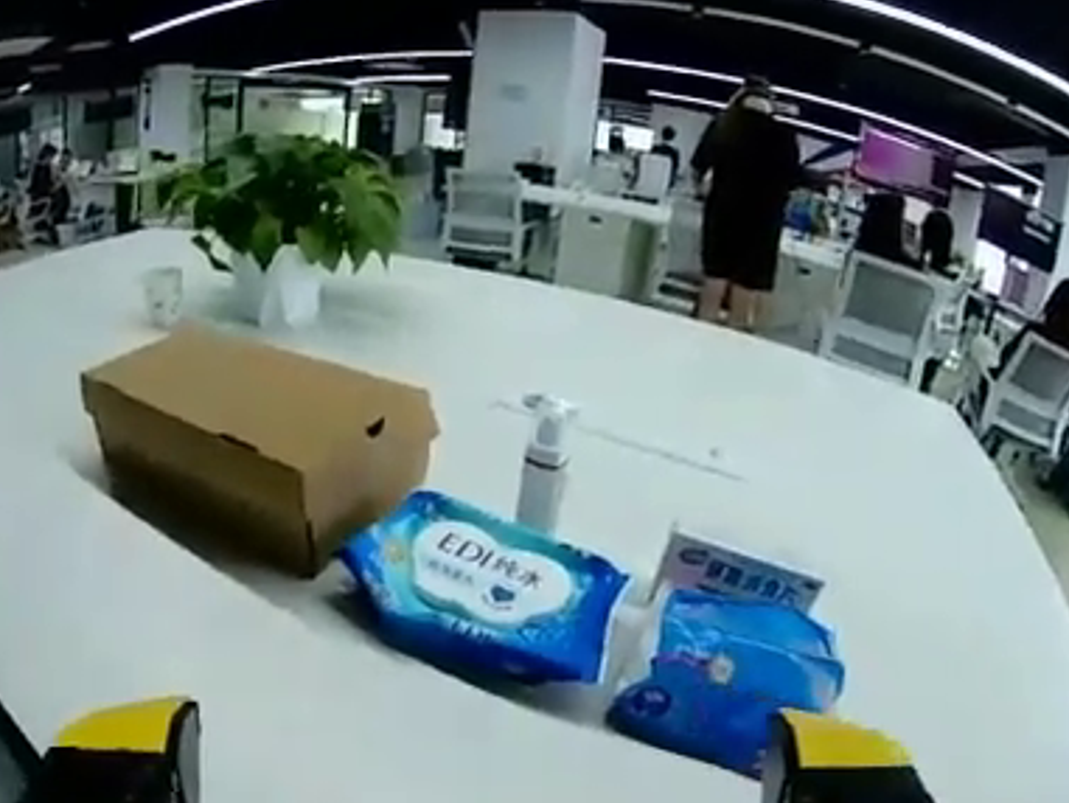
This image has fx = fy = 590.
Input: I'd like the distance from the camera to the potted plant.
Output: Approx. 76.6 cm
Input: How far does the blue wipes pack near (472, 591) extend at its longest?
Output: Approx. 17.1 cm
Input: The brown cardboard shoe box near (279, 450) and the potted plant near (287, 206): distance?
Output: Approx. 53.1 cm
